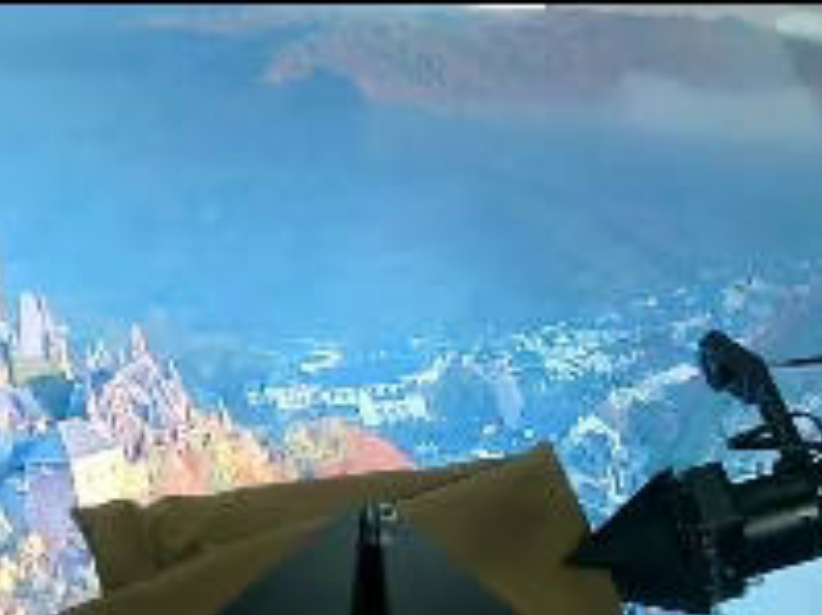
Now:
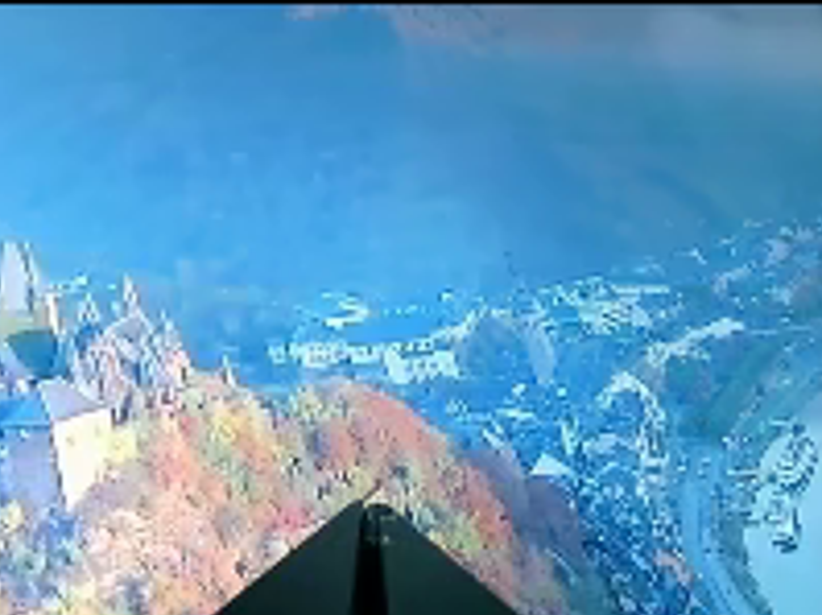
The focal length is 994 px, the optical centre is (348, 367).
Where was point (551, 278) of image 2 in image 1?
[515, 326]
